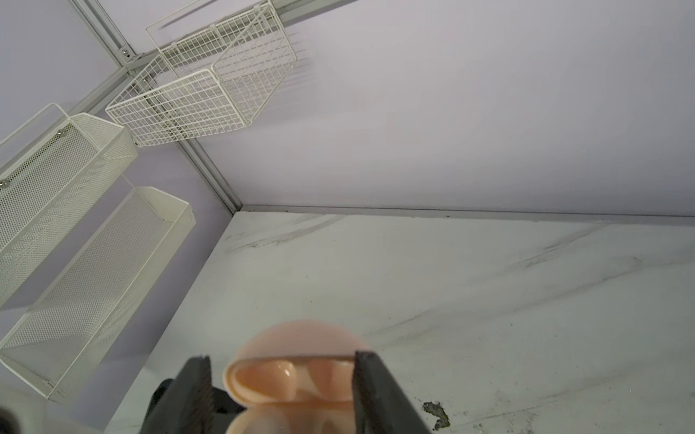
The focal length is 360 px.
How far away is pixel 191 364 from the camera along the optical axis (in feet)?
0.281

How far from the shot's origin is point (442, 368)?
19.74 inches

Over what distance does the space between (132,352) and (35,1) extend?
63.2 cm

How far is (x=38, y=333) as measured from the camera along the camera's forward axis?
0.519 meters

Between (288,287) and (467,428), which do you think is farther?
(288,287)

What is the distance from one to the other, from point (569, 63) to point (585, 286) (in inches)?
9.74

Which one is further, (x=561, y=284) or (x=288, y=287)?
(x=288, y=287)

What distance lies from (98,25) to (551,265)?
82.1 centimetres

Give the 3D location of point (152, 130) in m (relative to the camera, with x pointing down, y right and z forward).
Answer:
(-0.127, -0.310, 0.516)

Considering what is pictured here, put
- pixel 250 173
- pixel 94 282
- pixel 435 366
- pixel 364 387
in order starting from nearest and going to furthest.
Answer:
pixel 364 387, pixel 435 366, pixel 94 282, pixel 250 173

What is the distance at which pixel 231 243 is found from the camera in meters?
0.805

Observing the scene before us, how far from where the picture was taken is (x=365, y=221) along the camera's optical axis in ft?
2.304

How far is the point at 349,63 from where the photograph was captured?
50.6 cm

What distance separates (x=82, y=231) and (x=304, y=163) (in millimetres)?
431

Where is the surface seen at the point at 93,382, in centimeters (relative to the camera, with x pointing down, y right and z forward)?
(28.3, -46.2, 62.0)

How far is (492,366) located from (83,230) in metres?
0.664

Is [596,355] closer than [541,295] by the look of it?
Yes

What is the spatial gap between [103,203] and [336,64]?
1.628 feet

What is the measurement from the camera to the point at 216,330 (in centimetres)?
66.4

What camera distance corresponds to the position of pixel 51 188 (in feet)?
1.685

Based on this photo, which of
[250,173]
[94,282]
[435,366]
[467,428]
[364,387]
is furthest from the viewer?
[250,173]

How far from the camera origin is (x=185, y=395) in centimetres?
7.7

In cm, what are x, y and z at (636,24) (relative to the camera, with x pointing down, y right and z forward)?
(-17.7, 27.2, 38.6)
